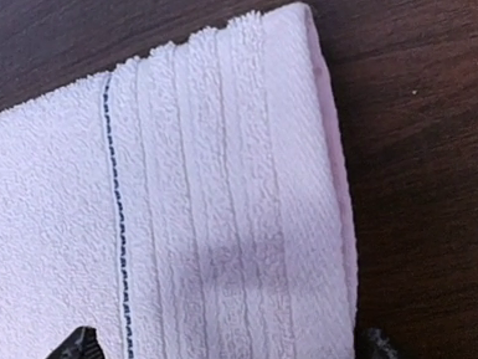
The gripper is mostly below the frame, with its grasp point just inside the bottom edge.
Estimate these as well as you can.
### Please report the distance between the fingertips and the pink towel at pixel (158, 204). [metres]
~0.047 m

